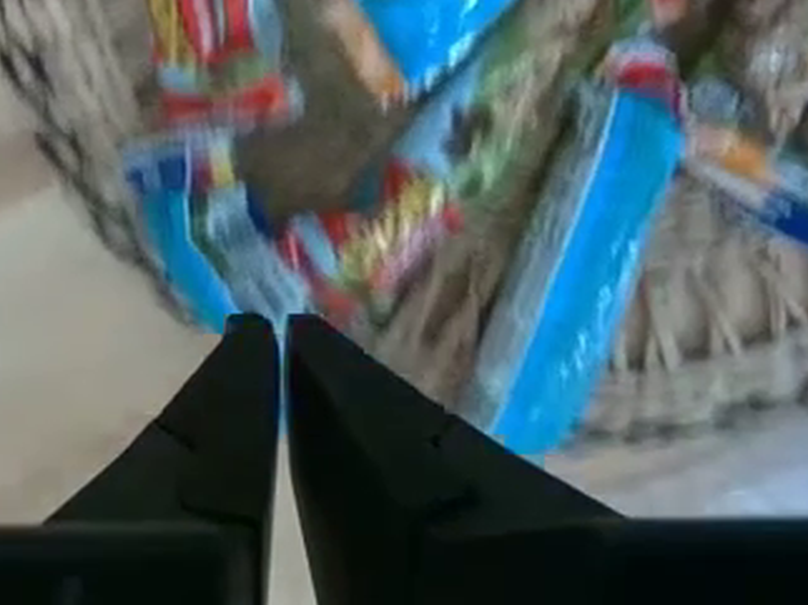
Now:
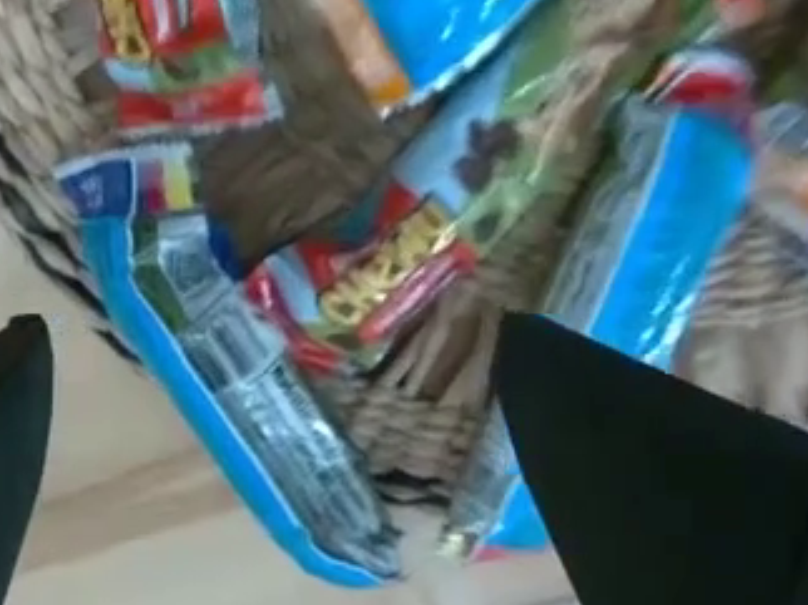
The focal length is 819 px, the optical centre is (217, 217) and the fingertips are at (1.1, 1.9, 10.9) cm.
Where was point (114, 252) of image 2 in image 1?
[173, 217]
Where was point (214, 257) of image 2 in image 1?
[252, 221]
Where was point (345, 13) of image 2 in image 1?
[350, 23]
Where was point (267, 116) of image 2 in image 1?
[290, 110]
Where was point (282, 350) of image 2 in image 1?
[308, 298]
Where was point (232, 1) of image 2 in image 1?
[260, 20]
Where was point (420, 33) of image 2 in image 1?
[411, 38]
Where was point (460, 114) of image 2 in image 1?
[444, 101]
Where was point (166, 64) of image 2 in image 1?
[209, 72]
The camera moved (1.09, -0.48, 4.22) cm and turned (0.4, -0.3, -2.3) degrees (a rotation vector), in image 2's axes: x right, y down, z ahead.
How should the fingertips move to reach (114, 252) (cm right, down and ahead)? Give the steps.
In image 1: (173, 217)
Lens distortion: small
Without the rotation = (173, 217) rotated by (-0.4, 0.3, 2.3) degrees = (177, 221)
Disparity in x = 177 - 114 = 63 px
Pixels from centre = 177 - 217 = -40 px
Depth = (focal length × move right - pixels from centre × move ahead) / disparity = (819 × 1.09 - (-40) × 4.22) / 63 = (892.71 - (-168.8)) / 63 = 1061.51 / 63 = 16.8 cm
Right of the camera = (x - centre x) × depth / focal length = (114 - 217) × 16.8 / 819 = -2.1 cm
Down from the camera = (y - centre y) × depth / focal length = (252 - 217) × 16.8 / 819 = 0.7 cm
Offset = (right, down, depth) - fingertips = (-2.1, 0.7, 16.8) - (1.1, 1.9, 10.9) = (-3.2, -1.2, 5.9) cm
Between the fingers? no
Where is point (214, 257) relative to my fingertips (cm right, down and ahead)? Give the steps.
In image 1: (252, 221)
Lens distortion: small
Without the rotation = (252, 221) rotated by (-0.4, 0.3, 2.3) degrees = (256, 228)
Disparity in x = 256 - 214 = 42 px
Pixels from centre = 256 - 217 = 39 px
Depth = (focal length × move right - pixels from centre × move ahead) / disparity = (819 × 1.09 - 39 × 4.22) / 42 = (892.71 - 164.58) / 42 = 728.13 / 42 = 17.3 cm
Right of the camera = (x - centre x) × depth / focal length = (214 - 217) × 17.3 / 819 = -0.1 cm
Down from the camera = (y - centre y) × depth / focal length = (257 - 217) × 17.3 / 819 = 0.8 cm
Offset = (right, down, depth) - fingertips = (-0.1, 0.8, 17.3) - (1.1, 1.9, 10.9) = (-1.2, -1.1, 6.4) cm
Between the fingers? no
